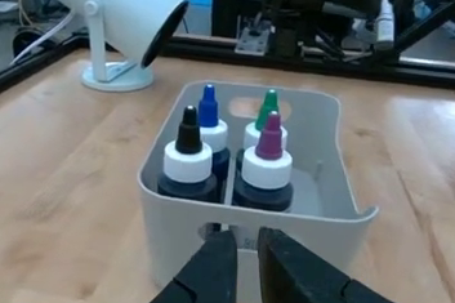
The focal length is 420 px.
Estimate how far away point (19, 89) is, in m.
0.57
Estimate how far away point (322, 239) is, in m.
0.24
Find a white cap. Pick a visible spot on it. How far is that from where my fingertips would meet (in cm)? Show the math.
Where the fingertips would meet: pixel (243, 239), depth ~ 11.0 cm
White cap: pixel (188, 168), depth ~ 23.9 cm
Ahead = object depth - fingertip depth = 23.9 - 11.0 = 12.9 cm
Right of the fingertips ~ -1.9 cm
Down from the fingertips ~ -1.8 cm
Straight-line distance = sqrt(ahead**2 + right**2 + down**2) = sqrt(12.9**2 + (-1.9)**2 + (-1.8)**2) = 13.2 cm
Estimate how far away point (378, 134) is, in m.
0.52
